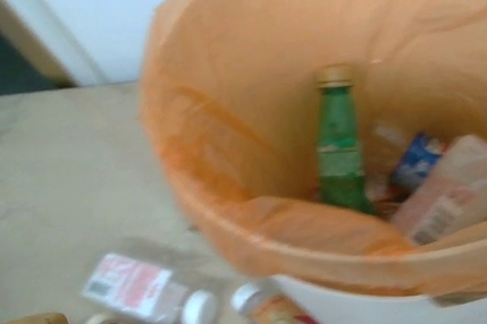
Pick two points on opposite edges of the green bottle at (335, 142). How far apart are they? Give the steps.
Real span ≈ 3.4 cm
Edge pixels: (318, 146), (358, 139)
Span in pixels = √((358 − 318)² + (146 − 139)²) = 41 px
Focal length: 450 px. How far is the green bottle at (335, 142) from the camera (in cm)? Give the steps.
Distance = focal length × real span / span in pixels = 450 × 3.4 / 41 = 37.3 cm
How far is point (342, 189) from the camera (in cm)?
38.0
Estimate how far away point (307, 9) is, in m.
0.352
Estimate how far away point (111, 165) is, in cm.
65.7
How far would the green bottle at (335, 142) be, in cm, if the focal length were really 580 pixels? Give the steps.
Distance = focal length × real span / span in pixels = 580 × 3.4 / 41 = 48.1 cm
